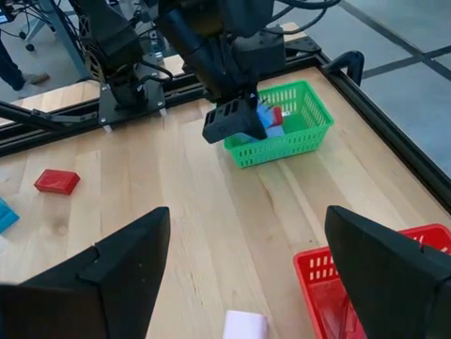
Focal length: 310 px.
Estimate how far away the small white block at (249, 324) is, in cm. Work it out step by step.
Real size ≈ 4.1 cm
Edge pixels: (225, 324), (267, 324)
Apparent size = 267 − 225 = 42 px
Depth = focal length × real size ÷ apparent size = 310 × 4.1 ÷ 42 = 30.3 cm
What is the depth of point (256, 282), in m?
0.34
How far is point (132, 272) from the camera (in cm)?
7.3
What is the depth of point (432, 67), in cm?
183.6
